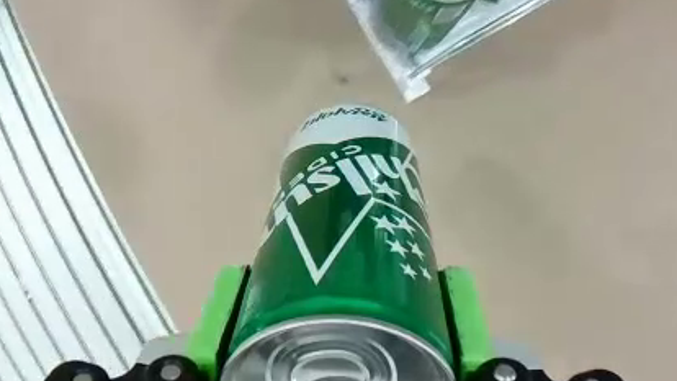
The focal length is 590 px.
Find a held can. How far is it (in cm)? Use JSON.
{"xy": [342, 268], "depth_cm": 11.2}
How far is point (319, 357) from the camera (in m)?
0.103
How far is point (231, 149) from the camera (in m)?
0.394
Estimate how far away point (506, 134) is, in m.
0.393
